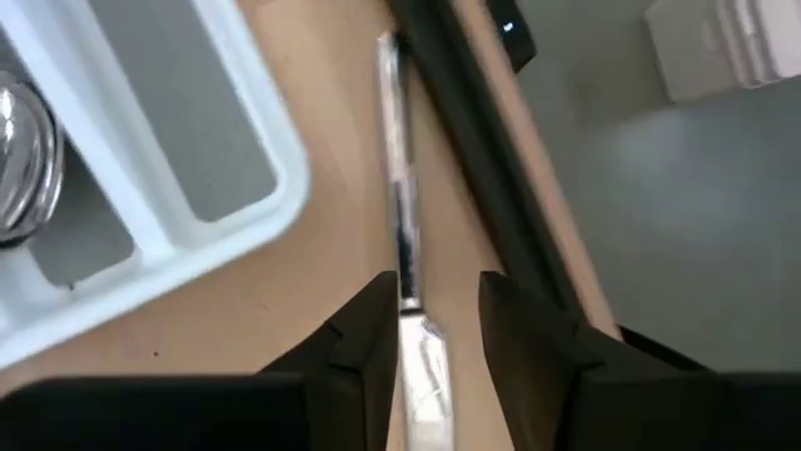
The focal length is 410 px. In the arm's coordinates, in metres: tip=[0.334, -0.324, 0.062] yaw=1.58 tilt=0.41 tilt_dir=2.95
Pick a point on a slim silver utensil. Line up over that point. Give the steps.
Slim silver utensil: at (423, 355)
Spot straight below the gripper: (414, 275)
Offset right in the picture ~ 0.005 m
Offset up in the picture ~ -0.035 m
Picture right, in the arm's axes = (cos(yaw), sin(yaw)) = (cos(1.58), sin(1.58)) = (-0.009, 1.000)
Picture up, in the arm's axes = (-sin(yaw), cos(yaw)) = (-1.000, -0.009)
Move = offset right * picture right + offset up * picture up = 0.005 * (-0.009, 1.000) + (-0.035) * (-1.000, -0.009) = (0.035, 0.005) m
Goal = tip + move = (0.334, -0.324) + (0.035, 0.005) = (0.369, -0.319) m
Length of the move = sqrt(0.035**2 + 0.005**2) = 0.035 m
Lined up before moving (within 0.02 m)? 0.035 >= 0.02, so no
